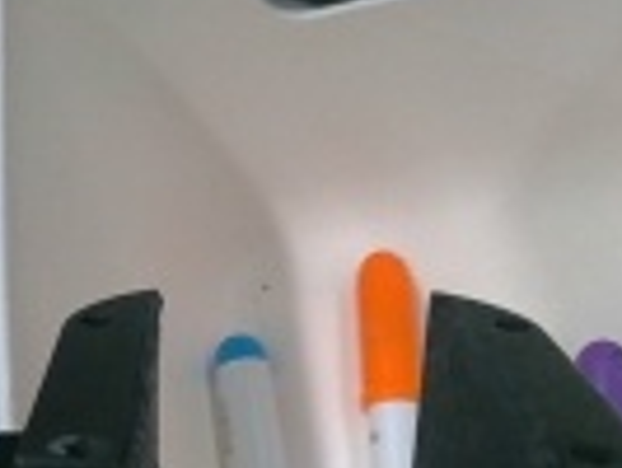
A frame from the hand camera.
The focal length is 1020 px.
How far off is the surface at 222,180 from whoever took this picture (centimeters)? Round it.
27cm
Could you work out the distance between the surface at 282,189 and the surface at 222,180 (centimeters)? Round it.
2cm
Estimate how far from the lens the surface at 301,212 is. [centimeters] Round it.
30cm
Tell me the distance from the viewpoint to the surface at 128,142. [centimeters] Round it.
23cm
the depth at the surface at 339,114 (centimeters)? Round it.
27cm
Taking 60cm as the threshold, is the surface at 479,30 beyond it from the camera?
no
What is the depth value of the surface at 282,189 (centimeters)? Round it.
29cm
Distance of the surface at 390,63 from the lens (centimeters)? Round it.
26cm
